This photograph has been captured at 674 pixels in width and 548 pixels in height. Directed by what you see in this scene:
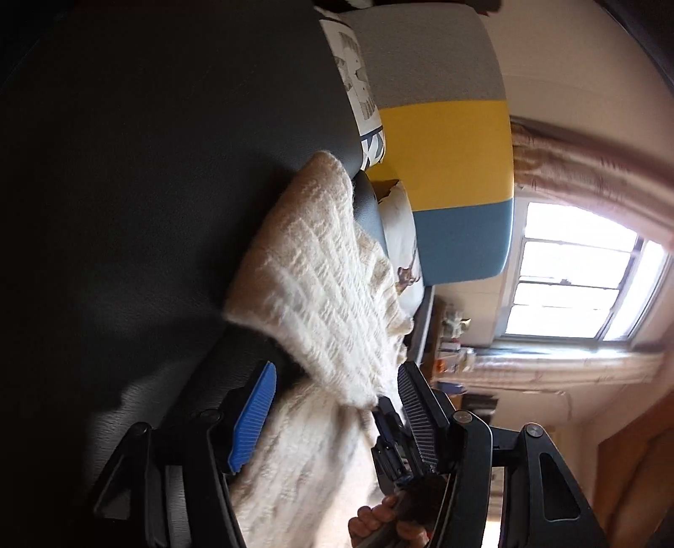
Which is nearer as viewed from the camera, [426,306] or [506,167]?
[506,167]

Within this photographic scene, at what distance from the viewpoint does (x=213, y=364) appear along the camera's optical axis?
0.129 meters

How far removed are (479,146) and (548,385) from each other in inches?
67.38

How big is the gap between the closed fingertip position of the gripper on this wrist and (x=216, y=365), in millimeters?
67

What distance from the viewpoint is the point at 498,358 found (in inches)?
59.67

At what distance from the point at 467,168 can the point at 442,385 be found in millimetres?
1712

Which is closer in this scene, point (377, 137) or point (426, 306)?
point (377, 137)

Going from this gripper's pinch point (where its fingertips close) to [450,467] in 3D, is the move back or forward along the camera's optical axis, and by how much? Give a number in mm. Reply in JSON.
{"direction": "back", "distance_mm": 69}

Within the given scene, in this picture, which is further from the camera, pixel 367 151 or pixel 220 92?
pixel 367 151

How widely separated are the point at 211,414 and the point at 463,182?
3.063 feet

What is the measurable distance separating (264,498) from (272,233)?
177 mm

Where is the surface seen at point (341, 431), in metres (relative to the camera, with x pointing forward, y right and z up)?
(0.264, 0.006, -0.153)

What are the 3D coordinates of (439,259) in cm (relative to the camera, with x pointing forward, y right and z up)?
(98.9, 41.5, 14.2)

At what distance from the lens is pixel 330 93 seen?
0.733ft

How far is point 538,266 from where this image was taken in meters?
1.169

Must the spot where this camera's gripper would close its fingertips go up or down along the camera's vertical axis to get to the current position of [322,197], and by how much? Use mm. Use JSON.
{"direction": "up", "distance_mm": 96}

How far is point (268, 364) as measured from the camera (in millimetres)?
114

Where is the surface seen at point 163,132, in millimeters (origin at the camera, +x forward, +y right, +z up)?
(86, -84, 78)

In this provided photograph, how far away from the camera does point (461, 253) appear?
954 millimetres

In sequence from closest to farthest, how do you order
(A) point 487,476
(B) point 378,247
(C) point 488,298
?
(A) point 487,476 → (B) point 378,247 → (C) point 488,298

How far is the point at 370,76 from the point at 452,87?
0.255 meters

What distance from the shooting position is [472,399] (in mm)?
2188

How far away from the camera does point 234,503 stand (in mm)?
116

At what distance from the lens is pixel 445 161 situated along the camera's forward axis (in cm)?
72.0

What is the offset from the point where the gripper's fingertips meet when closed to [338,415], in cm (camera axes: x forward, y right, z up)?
(12.1, 0.2, -9.1)

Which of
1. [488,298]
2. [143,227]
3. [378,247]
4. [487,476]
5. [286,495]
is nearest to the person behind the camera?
[487,476]

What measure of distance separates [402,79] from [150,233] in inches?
32.75
